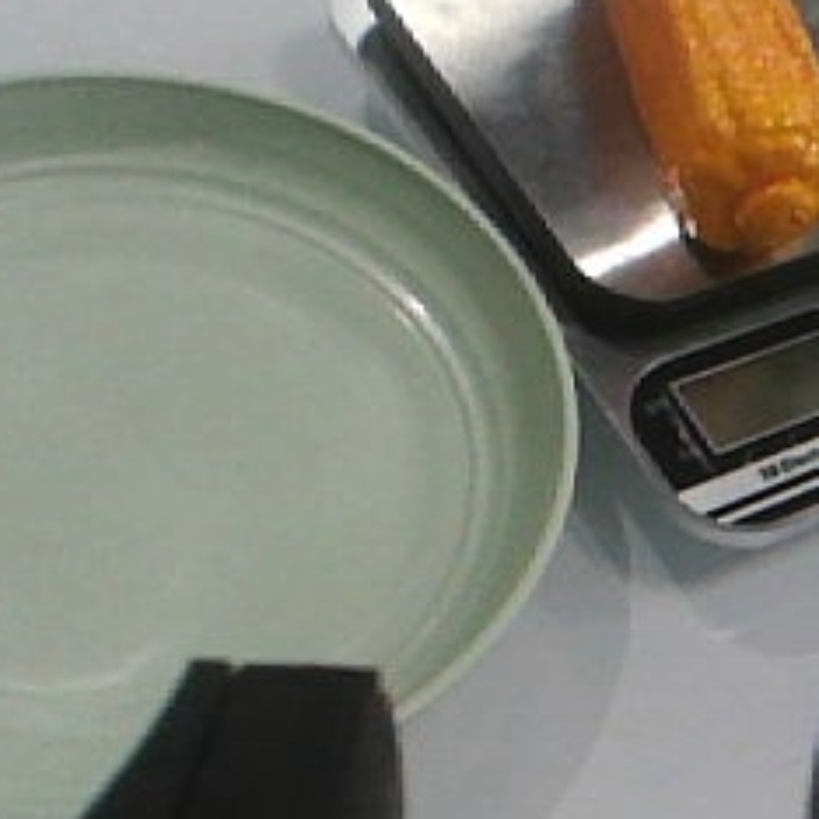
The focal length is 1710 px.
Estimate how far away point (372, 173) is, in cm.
42.0
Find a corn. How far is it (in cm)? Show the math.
Position in the image: (712, 40)
Opposite edges: (626, 73), (796, 7)
Size in the image = √((796 - 626)² + (73 - 7)²) = 182 px
Real size ≈ 4.4 cm
Distance from the camera = focal length · real size / size in the image = 1710 · 4.4 / 182 = 41.3 cm
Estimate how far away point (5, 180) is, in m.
0.41
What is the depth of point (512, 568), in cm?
35.5
